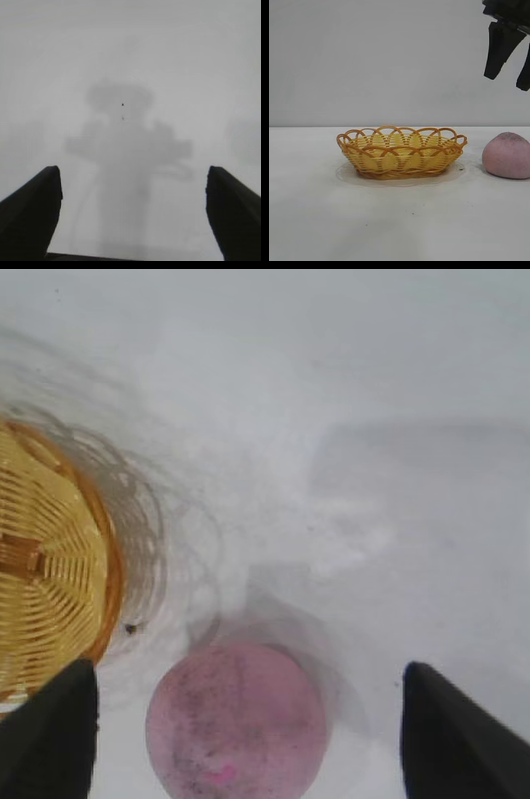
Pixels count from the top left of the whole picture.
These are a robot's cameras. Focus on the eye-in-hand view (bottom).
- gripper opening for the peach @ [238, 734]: 6.3 centimetres.
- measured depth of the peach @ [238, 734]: 19.7 centimetres.
